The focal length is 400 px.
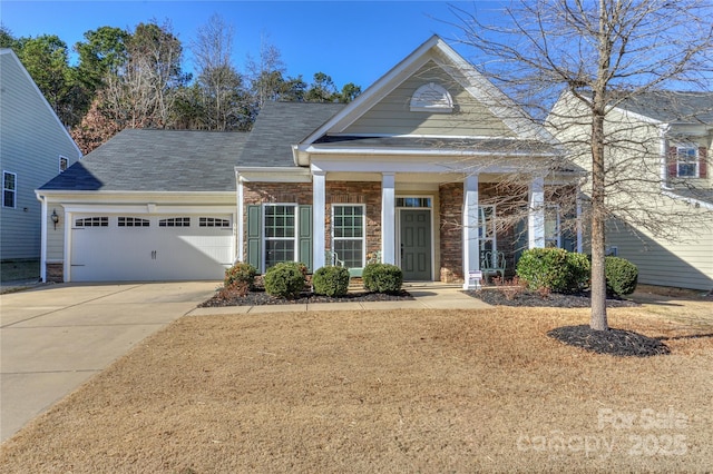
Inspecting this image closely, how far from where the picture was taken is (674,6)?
16.0 ft

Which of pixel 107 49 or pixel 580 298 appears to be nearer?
pixel 580 298

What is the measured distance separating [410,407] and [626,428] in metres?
1.63

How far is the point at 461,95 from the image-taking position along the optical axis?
10391mm

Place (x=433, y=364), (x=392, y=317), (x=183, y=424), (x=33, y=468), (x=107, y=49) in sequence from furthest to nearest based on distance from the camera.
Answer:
(x=107, y=49), (x=392, y=317), (x=433, y=364), (x=183, y=424), (x=33, y=468)

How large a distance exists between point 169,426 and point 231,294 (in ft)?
19.7

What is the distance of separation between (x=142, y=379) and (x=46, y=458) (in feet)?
4.85

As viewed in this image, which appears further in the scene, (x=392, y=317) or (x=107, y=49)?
(x=107, y=49)

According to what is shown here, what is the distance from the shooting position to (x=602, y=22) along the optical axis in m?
5.10

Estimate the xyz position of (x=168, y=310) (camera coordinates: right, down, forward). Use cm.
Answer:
(-372, 147, 798)

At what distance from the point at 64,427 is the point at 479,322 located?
18.2ft

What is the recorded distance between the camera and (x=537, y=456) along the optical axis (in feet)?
8.85

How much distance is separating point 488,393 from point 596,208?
2931mm

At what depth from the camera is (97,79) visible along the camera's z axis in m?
27.9

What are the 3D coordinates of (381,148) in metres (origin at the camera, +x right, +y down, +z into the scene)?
(0.59, -2.08, 9.45)

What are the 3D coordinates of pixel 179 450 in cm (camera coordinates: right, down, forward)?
(-122, 147, 279)

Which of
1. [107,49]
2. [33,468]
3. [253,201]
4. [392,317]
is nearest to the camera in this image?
[33,468]

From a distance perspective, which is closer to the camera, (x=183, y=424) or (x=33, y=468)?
(x=33, y=468)

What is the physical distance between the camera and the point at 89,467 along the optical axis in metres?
2.59

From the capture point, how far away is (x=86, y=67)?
92.3 feet

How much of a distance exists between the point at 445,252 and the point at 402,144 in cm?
351

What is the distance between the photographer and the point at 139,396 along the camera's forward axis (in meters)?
3.75

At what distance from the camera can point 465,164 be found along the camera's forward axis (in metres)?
9.12
